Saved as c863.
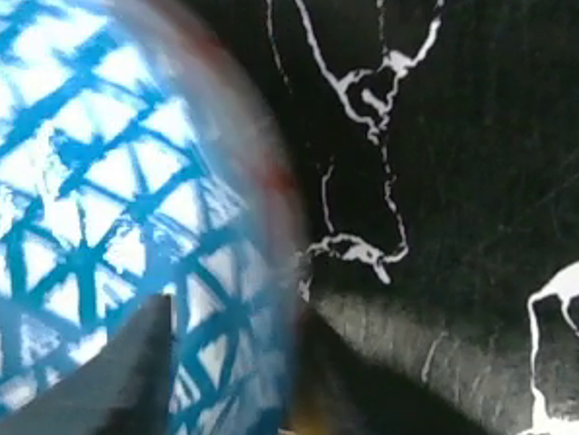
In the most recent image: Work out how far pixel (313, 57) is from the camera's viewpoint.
Around 148 mm.
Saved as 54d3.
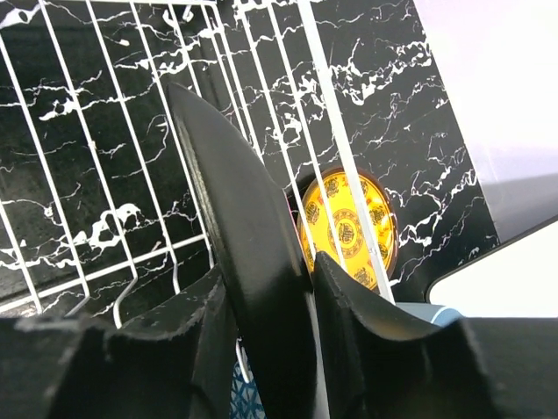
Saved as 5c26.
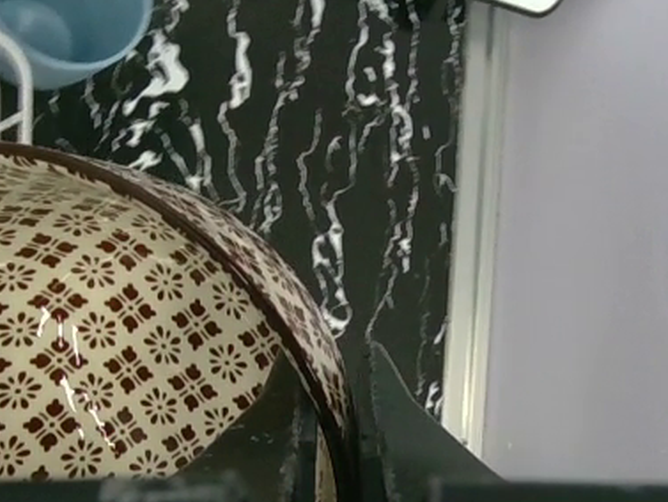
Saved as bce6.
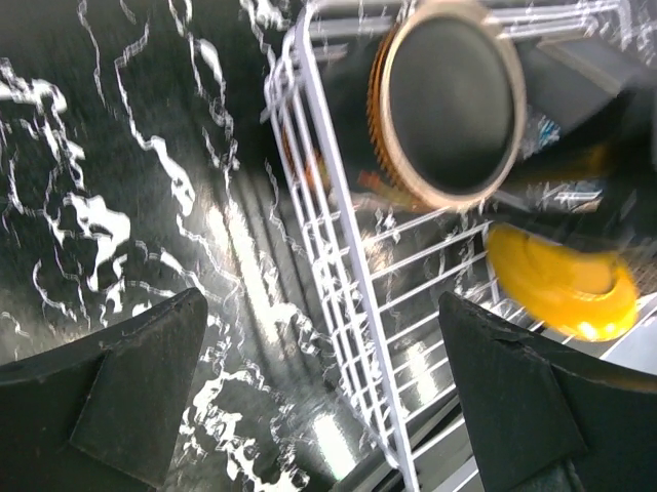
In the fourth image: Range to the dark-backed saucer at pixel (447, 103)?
Around 200 mm.
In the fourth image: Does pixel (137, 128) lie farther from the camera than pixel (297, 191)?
No.
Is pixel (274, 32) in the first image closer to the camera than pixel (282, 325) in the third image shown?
No.
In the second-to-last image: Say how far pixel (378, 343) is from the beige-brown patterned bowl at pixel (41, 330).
Around 402 mm.
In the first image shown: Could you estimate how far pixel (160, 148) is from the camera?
Around 148 mm.
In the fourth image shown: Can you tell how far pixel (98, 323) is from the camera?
Around 250 mm.
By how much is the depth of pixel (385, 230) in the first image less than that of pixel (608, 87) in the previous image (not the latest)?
442 mm.
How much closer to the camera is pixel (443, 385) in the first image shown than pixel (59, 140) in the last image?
72 mm.
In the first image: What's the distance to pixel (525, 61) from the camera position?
Around 135 mm.
